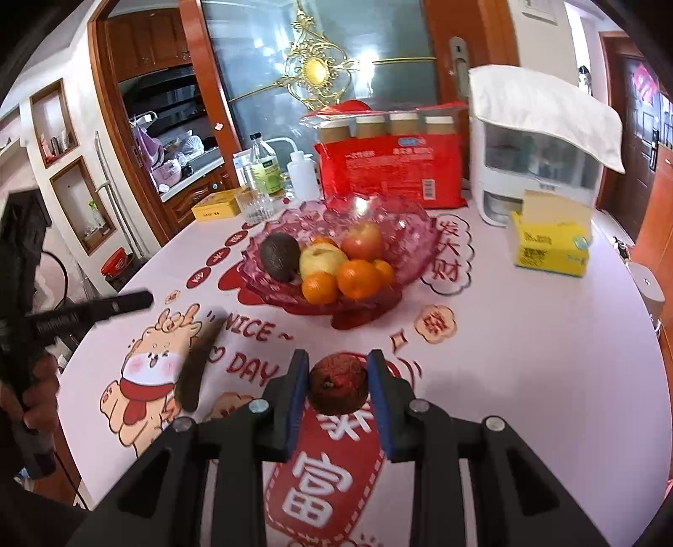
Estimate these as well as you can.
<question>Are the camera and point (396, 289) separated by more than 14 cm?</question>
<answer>yes</answer>
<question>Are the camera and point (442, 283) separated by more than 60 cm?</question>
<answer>no</answer>
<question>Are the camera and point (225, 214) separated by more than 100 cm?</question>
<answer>no</answer>
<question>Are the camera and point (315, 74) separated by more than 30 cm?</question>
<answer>yes</answer>
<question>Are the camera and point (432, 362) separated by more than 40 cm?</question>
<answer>no</answer>
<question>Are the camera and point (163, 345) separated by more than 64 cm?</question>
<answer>no</answer>
